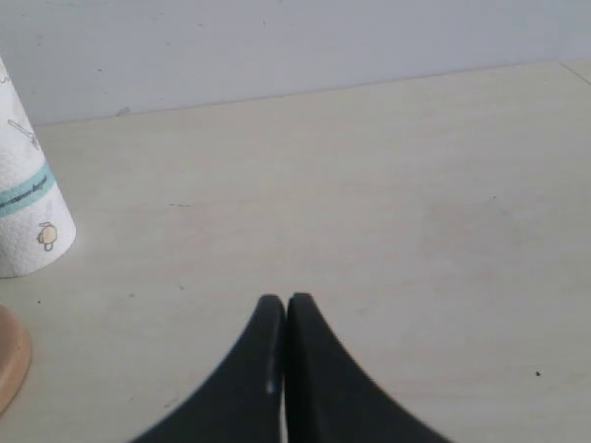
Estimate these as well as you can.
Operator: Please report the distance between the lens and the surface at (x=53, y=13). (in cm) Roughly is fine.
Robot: Somewhere near 58 centimeters.
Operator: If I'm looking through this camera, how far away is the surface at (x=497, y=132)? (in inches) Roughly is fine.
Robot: Close to 20 inches.
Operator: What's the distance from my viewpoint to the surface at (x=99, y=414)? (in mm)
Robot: Roughly 302 millimeters from the viewpoint.
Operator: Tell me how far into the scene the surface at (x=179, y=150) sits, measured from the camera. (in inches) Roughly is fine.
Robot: Its depth is about 22 inches.
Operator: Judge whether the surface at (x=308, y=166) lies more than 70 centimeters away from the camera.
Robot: Nope
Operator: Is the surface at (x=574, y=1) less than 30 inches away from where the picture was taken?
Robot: Yep
